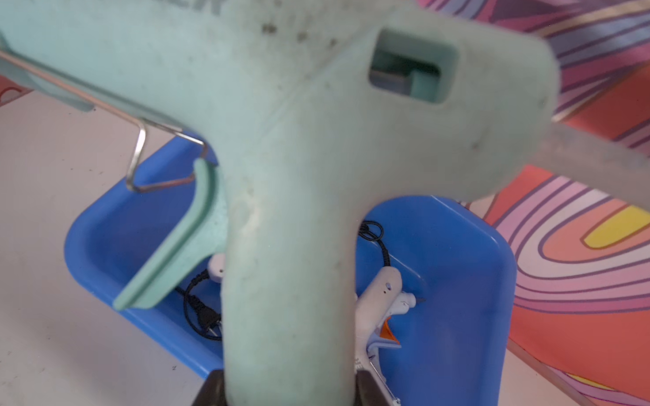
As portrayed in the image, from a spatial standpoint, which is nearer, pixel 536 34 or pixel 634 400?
pixel 536 34

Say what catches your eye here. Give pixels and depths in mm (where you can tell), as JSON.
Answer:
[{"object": "hot melt glue gun", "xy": [284, 161], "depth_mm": 61}, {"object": "cloudy glue stick", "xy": [644, 184]}, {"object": "storage box", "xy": [460, 322], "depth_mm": 352}, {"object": "bent wire stand", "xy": [139, 147]}]

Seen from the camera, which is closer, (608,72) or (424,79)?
(424,79)

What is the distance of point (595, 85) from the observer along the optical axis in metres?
0.284

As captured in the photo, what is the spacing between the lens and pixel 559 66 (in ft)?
0.945

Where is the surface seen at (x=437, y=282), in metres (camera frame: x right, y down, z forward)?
(0.159, 0.108, 0.444)

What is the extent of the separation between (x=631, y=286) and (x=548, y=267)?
7.3 centimetres

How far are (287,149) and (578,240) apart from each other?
16.84 inches

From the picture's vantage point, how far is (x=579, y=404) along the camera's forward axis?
0.474 meters

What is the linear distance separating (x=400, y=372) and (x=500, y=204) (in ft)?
0.752

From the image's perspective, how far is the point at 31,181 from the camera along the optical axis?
345 mm

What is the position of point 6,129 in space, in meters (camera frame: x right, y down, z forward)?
(-0.433, -0.093, 0.366)

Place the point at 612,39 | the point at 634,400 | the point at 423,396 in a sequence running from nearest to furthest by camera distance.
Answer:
1. the point at 612,39
2. the point at 423,396
3. the point at 634,400

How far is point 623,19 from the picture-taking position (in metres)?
0.255

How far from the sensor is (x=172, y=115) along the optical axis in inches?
2.71

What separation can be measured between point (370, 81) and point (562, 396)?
1.937 feet

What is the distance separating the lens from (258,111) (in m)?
0.060

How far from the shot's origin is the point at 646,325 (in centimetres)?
38.7
